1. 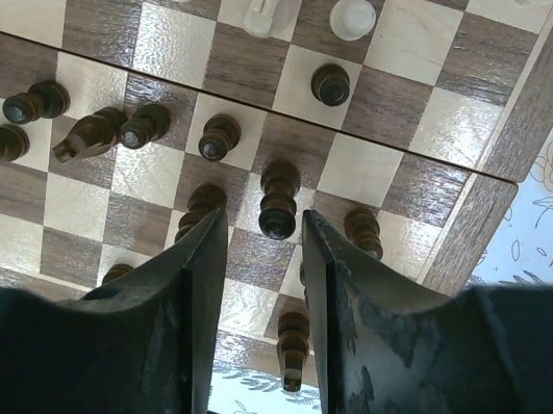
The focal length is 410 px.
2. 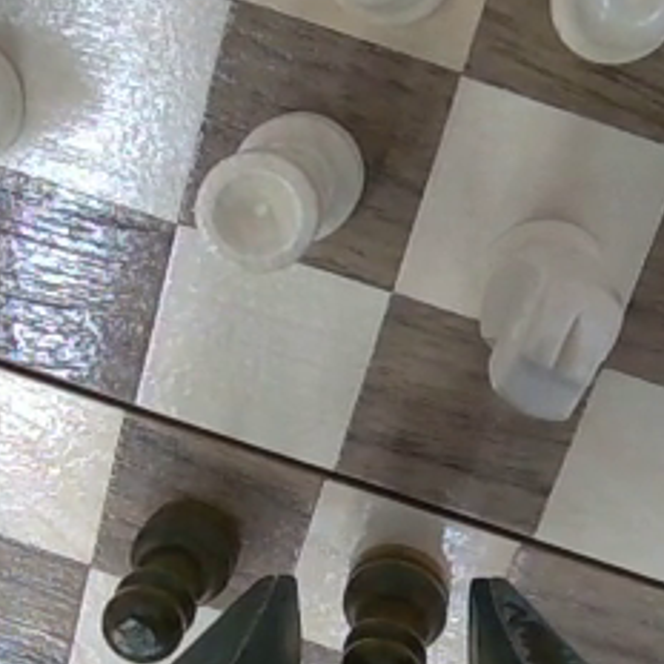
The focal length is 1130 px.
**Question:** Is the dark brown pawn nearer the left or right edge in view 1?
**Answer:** Left.

